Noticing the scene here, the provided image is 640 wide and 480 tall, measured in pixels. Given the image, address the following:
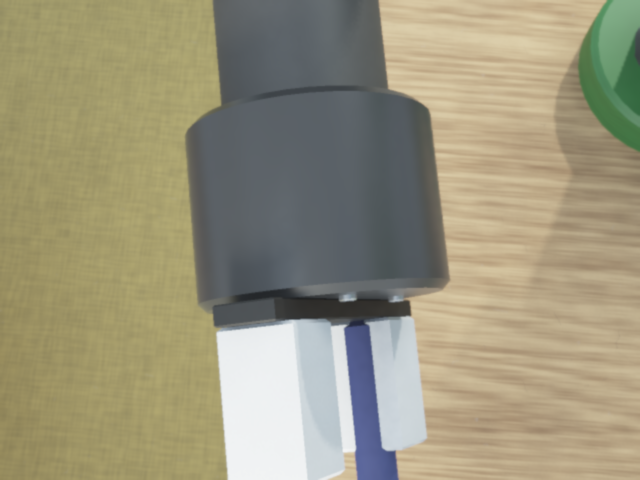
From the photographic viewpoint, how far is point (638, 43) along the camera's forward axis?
0.541 m

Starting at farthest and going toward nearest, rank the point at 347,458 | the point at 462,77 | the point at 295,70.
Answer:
the point at 462,77, the point at 347,458, the point at 295,70

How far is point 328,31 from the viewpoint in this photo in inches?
9.33

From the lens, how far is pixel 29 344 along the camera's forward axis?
1290 mm

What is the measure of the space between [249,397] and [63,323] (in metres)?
1.155

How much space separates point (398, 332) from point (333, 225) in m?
0.065

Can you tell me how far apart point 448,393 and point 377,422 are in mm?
264

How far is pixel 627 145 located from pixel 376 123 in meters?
0.388

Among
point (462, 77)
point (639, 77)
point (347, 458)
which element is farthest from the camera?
point (462, 77)

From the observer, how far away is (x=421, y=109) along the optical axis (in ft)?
0.787

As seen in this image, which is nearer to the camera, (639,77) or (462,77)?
(639,77)

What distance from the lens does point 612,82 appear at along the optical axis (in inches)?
21.25

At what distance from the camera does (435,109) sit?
0.571m

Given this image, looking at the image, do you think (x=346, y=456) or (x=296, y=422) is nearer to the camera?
(x=296, y=422)

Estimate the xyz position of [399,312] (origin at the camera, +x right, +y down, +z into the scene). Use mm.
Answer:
(27, 24, 277)

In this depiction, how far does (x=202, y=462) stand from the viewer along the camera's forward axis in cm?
124.1

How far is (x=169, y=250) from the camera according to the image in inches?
52.57

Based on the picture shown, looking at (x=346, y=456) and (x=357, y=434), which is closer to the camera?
(x=357, y=434)

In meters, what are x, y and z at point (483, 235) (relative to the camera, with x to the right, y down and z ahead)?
(0.108, -0.003, 0.546)

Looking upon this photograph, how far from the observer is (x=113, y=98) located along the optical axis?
4.630 ft

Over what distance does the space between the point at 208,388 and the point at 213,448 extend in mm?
90

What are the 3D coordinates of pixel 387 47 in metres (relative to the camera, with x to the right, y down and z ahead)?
(0.048, -0.136, 0.585)

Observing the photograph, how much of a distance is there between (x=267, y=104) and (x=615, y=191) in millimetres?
395
